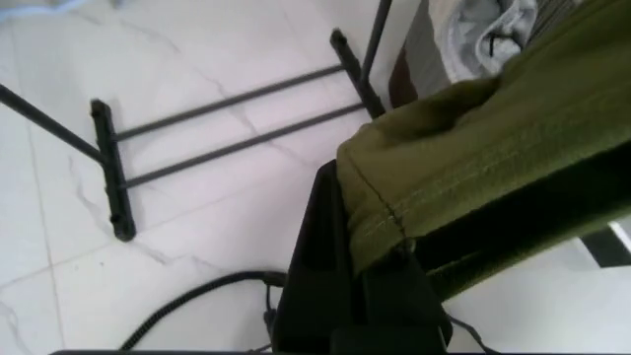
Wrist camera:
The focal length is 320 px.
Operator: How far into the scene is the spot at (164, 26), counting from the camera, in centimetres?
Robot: 98.7 centimetres.
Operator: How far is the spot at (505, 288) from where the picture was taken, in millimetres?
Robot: 778 millimetres.
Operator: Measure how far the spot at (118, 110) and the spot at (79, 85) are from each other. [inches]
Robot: 5.9 inches.
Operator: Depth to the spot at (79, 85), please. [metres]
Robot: 0.903 metres.
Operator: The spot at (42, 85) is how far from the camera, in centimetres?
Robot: 89.6 centimetres.
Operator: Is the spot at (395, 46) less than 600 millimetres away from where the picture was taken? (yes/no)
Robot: No.
